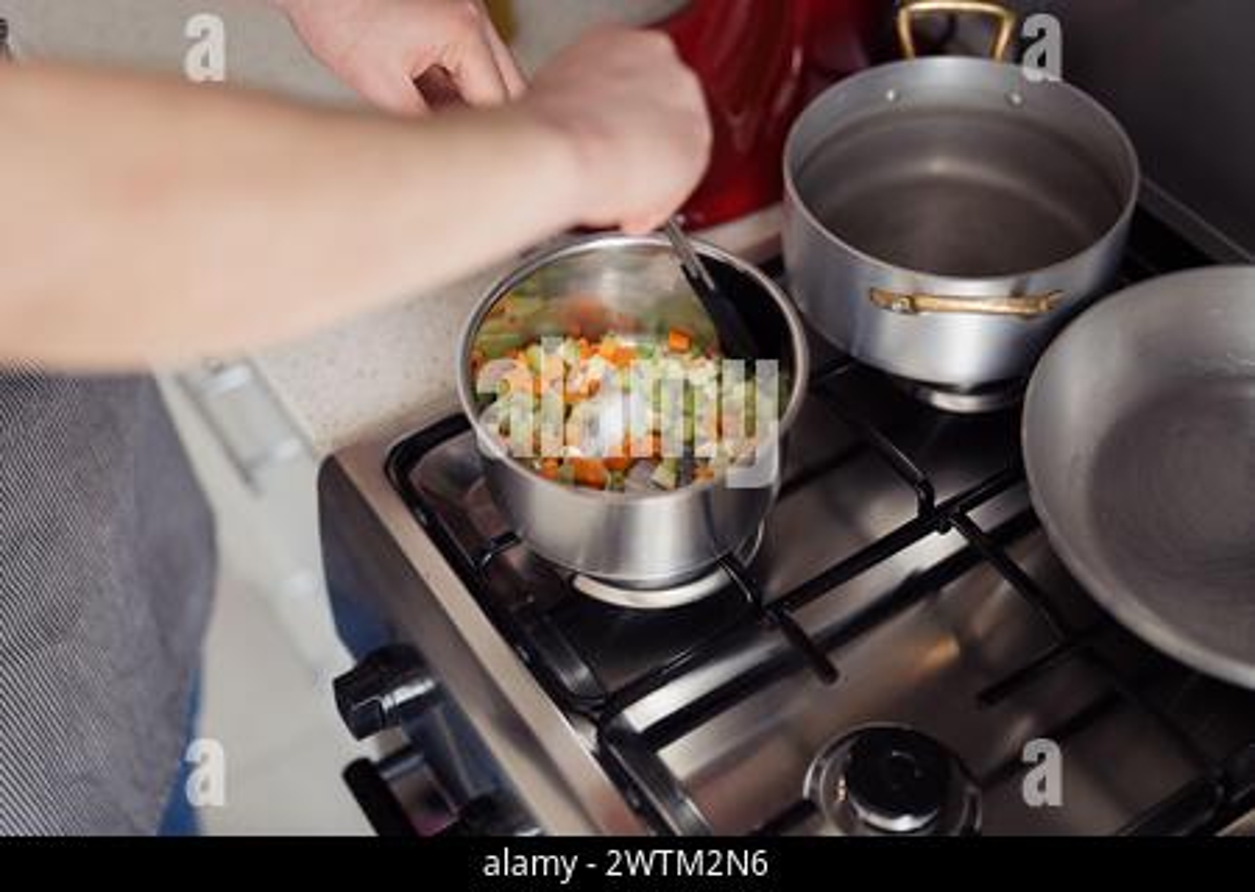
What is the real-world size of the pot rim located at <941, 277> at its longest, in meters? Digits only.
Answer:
0.20
